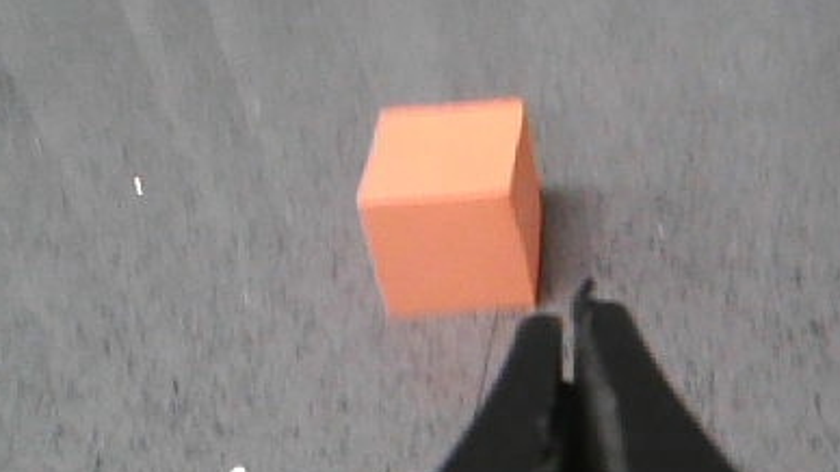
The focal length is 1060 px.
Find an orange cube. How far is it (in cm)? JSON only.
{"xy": [449, 202], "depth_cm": 39.3}
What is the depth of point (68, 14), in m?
0.69
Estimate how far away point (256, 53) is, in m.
0.62
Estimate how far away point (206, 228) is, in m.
0.49
